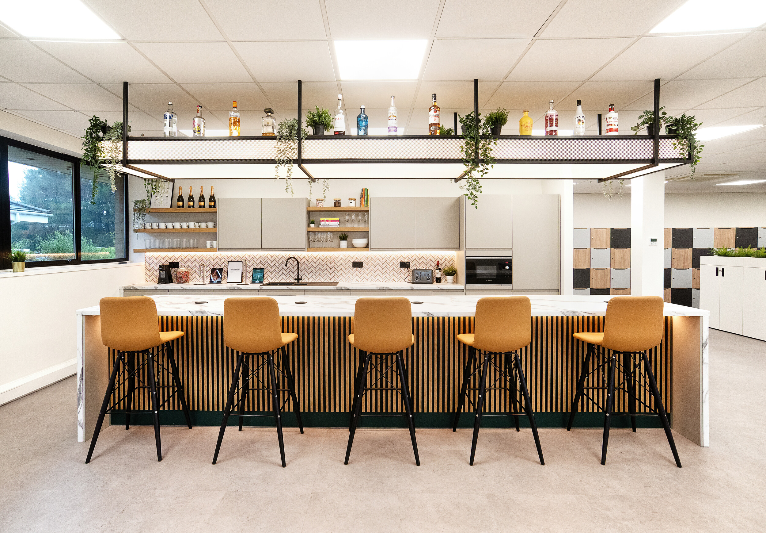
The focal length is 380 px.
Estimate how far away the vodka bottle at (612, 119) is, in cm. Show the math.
Opposite edges: (611, 103), (611, 135)
Physical size ≈ 26.6 cm
Apparent size = 135 − 103 = 32 px
Distance = focal length × physical size ÷ apparent size = 380 × 26.6 ÷ 32 = 315.9 cm
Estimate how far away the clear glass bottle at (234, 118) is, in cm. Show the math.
Opposite edges: (234, 100), (234, 136)
Physical size ≈ 30.5 cm
Apparent size = 136 − 100 = 36 px
Distance = focal length × physical size ÷ apparent size = 380 × 30.5 ÷ 36 = 321.9 cm
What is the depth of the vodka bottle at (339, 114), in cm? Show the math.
Opposite edges: (340, 94), (339, 134)
Physical size ≈ 34.1 cm
Apparent size = √((340 − 339)² + (134 − 94)²) = 40 px
Distance = focal length × physical size ÷ apparent size = 380 × 34.1 ÷ 40 = 323.9 cm
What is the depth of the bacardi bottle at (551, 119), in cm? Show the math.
Opposite edges: (551, 100), (551, 135)
Physical size ≈ 30.0 cm
Apparent size = 135 − 100 = 35 px
Distance = focal length × physical size ÷ apparent size = 380 × 30.0 ÷ 35 = 325.7 cm
